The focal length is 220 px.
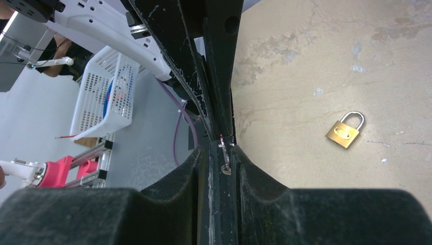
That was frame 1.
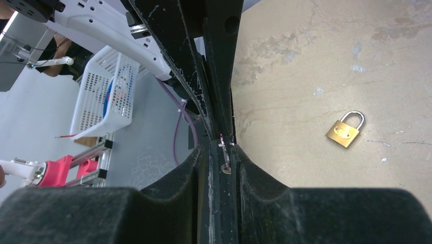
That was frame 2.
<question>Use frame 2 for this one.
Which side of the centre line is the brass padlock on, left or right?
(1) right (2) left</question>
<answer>(1)</answer>
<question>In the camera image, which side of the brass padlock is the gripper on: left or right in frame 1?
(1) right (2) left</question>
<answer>(2)</answer>
